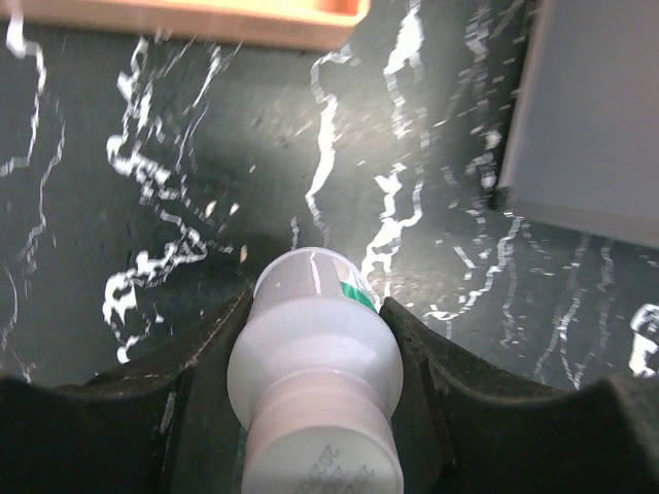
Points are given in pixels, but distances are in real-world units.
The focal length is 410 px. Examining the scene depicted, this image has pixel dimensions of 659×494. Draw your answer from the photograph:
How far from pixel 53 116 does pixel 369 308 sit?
0.569 ft

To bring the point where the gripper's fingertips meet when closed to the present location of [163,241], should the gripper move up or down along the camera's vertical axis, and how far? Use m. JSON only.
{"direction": "up", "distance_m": 0.023}

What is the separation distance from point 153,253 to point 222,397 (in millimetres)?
131

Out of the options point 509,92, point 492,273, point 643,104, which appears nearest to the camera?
point 643,104

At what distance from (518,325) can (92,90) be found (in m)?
0.27

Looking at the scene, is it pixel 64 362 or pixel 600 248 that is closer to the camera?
pixel 64 362

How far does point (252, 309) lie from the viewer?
12.5cm

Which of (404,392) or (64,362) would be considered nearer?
(404,392)

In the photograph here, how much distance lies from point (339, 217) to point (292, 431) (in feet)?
0.51

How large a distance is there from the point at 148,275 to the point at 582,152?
0.685ft

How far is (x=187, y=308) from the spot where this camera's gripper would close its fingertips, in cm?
9.6

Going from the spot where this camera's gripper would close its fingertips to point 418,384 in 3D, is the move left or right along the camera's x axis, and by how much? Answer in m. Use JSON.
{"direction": "right", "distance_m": 0.021}

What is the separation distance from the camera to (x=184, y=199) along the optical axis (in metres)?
0.20

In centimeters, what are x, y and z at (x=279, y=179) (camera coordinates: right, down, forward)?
(-2.2, -3.6, 20.6)

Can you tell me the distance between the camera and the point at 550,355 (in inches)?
10.06

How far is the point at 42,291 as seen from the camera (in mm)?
201

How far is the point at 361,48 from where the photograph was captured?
198mm

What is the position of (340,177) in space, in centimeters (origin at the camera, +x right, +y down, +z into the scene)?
(0.9, -3.8, 21.1)

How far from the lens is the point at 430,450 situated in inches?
2.85

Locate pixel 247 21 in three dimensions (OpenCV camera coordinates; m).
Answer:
(-0.030, -0.091, 0.159)

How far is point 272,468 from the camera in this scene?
71mm

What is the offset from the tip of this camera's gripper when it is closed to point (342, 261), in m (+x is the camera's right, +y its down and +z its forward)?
(0.009, -0.014, 0.003)

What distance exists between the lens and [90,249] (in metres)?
0.20

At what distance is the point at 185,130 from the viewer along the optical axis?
194 millimetres

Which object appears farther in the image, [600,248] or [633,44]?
[600,248]

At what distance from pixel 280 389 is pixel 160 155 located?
153mm

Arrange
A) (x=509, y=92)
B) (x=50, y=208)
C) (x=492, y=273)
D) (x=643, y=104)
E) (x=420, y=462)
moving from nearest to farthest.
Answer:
1. (x=420, y=462)
2. (x=643, y=104)
3. (x=50, y=208)
4. (x=509, y=92)
5. (x=492, y=273)
